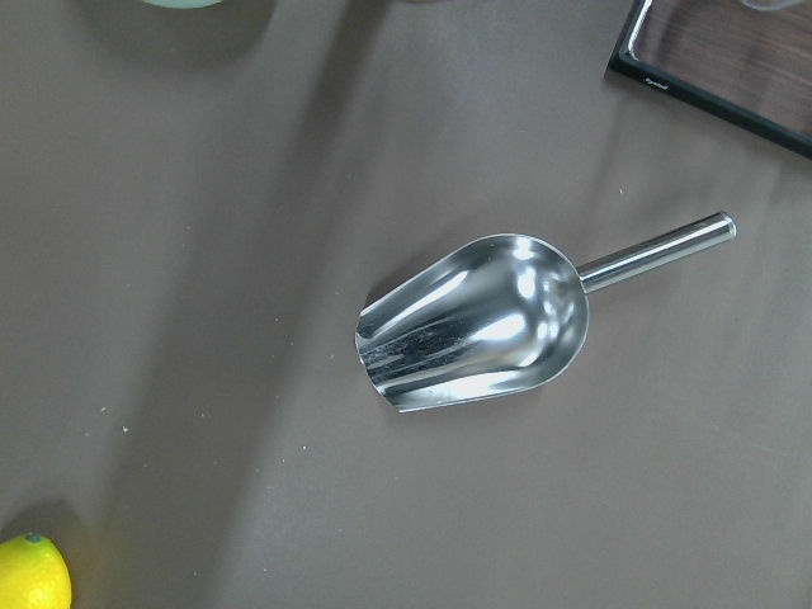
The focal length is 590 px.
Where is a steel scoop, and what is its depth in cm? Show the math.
Position in the image: (476, 325)
Edge pixels: (519, 235), (577, 352)
Span in pixels = √((577 − 519)² + (352 − 235)²) = 131 px
Real span ≈ 8.2 cm
Distance = focal length × real span ÷ span in pixels = 590 × 8.2 ÷ 131 = 36.9 cm
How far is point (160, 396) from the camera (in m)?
0.387
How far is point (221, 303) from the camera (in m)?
0.387
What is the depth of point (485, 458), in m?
0.399
